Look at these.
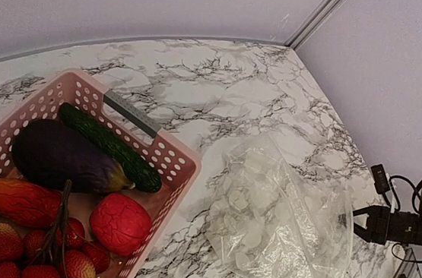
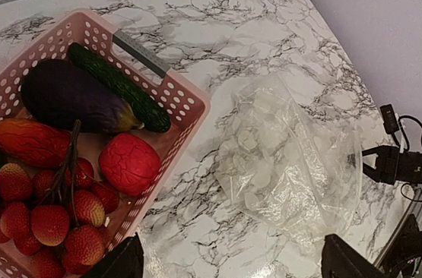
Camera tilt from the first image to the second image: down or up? Down.
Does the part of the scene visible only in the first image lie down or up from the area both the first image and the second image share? Up.
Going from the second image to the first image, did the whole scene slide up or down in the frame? Down.
